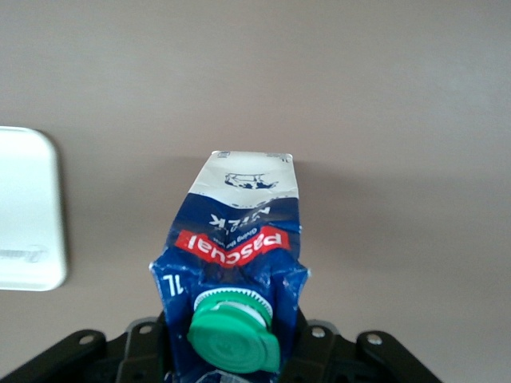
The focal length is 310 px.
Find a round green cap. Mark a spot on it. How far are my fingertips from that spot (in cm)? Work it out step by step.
Where the fingertips would meet: pixel (237, 305), depth ≈ 16.4 cm
Round green cap: pixel (229, 334), depth ≈ 10.8 cm
Forward = object depth - fingertip depth = 10.8 - 16.4 = -5.6 cm
Right of the fingertips ≈ 0.1 cm
Down from the fingertips ≈ -1.0 cm
Straight-line distance = √(forward² + right² + down²) = √((-5.6)² + 0.1² + (-1.0)²) = 5.7 cm
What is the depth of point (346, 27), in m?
0.350
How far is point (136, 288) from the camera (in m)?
0.428
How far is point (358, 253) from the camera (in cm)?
41.6
